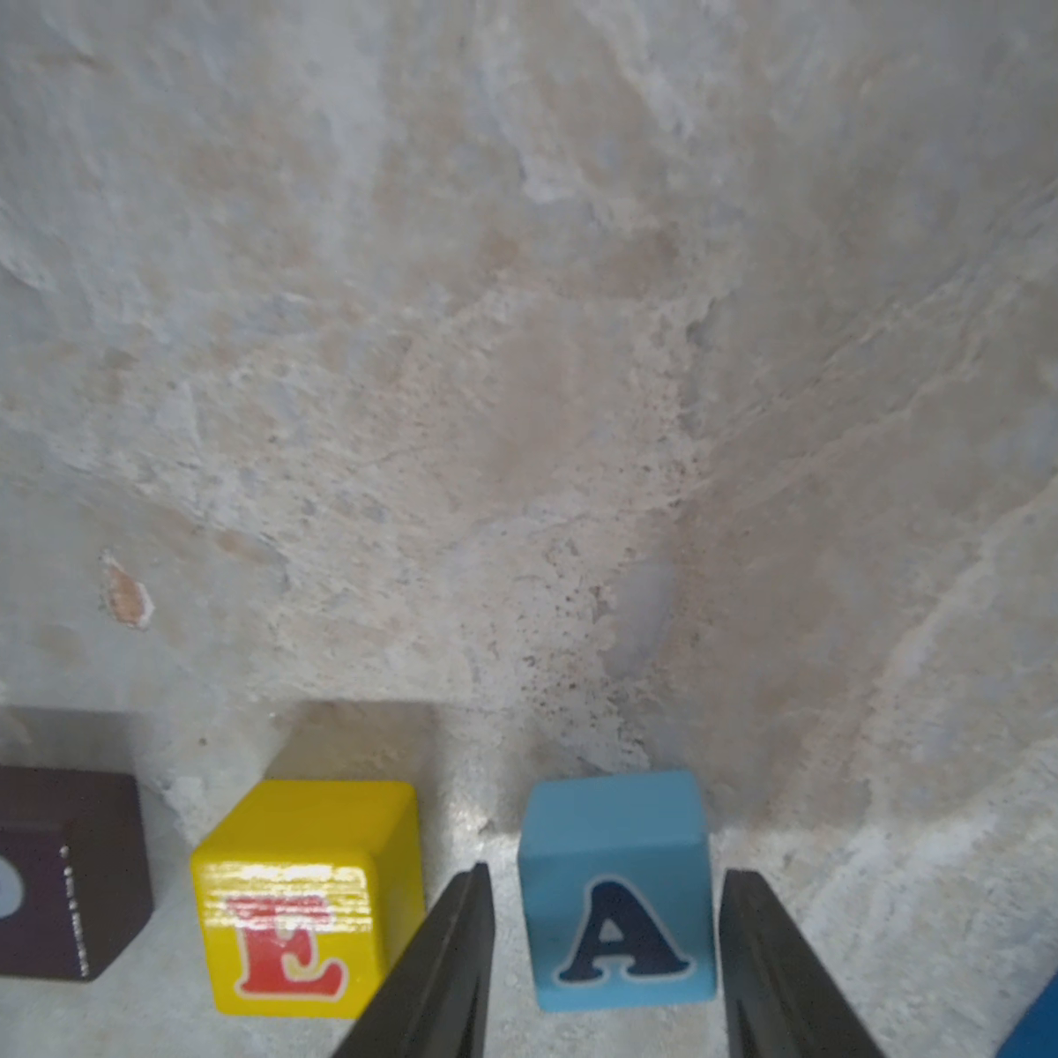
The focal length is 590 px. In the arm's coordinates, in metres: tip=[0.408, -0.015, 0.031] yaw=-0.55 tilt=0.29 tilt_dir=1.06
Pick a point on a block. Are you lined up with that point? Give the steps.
Block: at (615, 868)
Spot straight below the gripper: (608, 900)
Offset right in the picture ~ 0.001 m
Offset up in the picture ~ 0.008 m
Picture right, in the arm's axes = (cos(yaw), sin(yaw)) = (cos(-0.55), sin(-0.55)) = (0.853, -0.523)
Picture up, in the arm's axes = (-sin(yaw), cos(yaw)) = (0.523, 0.853)
Move = offset right * picture right + offset up * picture up = 0.001 * (0.853, -0.523) + 0.008 * (0.523, 0.853) = (0.005, 0.006) m
New position = tip + move = (0.408, -0.015) + (0.005, 0.006) = (0.413, -0.009) m
Length of the move = sqrt(0.005**2 + 0.006**2) = 0.008 m
Lined up (within 0.02 m)? 0.008 < 0.02, so yes
